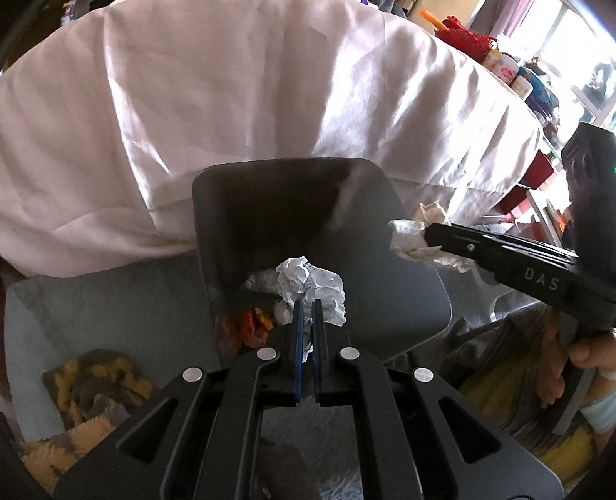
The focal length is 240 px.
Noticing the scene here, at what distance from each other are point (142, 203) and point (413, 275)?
0.25 m

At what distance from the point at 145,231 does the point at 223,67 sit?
0.578 feet

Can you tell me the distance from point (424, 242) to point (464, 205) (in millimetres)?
283

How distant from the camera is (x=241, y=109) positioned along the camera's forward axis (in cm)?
15.2

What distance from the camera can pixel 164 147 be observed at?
151mm

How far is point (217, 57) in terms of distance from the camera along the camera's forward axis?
10.7 centimetres

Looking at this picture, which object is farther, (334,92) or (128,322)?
(128,322)

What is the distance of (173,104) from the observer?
125 millimetres

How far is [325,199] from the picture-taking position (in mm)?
202

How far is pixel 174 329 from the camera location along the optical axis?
0.966 ft

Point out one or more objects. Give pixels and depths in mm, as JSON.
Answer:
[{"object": "crumpled white paper ball", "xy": [310, 287], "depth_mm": 127}, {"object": "pale pink draped tablecloth", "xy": [231, 96], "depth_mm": 139}]

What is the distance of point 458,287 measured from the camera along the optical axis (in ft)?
1.58

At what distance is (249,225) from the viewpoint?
0.17 m

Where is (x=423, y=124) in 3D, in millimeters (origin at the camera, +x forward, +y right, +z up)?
(198, 117, 126)

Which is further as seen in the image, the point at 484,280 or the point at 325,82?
the point at 484,280

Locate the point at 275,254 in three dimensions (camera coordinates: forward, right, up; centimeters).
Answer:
(16.9, -2.3, -0.4)

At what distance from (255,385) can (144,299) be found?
0.34m

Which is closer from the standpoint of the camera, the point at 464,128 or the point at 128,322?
the point at 464,128
